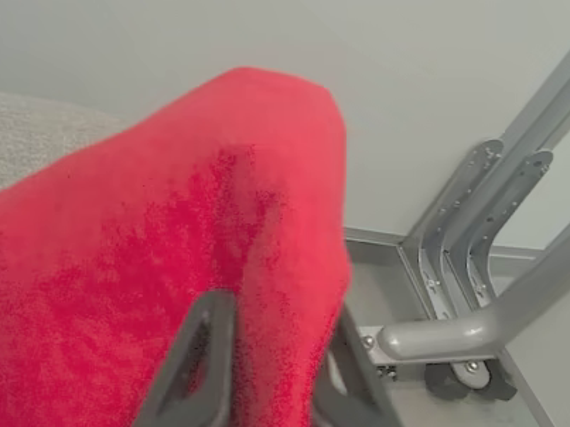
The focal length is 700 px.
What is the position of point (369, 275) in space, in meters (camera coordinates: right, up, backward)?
(0.103, -0.076, -0.862)

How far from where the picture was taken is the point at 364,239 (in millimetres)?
835

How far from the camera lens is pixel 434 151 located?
75.6cm

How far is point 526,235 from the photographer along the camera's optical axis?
868 mm

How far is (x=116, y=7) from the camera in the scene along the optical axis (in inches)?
21.98

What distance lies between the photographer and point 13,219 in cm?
12.2

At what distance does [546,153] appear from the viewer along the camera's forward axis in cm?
77.5

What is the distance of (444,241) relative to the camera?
852mm

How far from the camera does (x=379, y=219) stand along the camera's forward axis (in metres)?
0.82

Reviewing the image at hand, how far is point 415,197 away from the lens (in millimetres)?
802
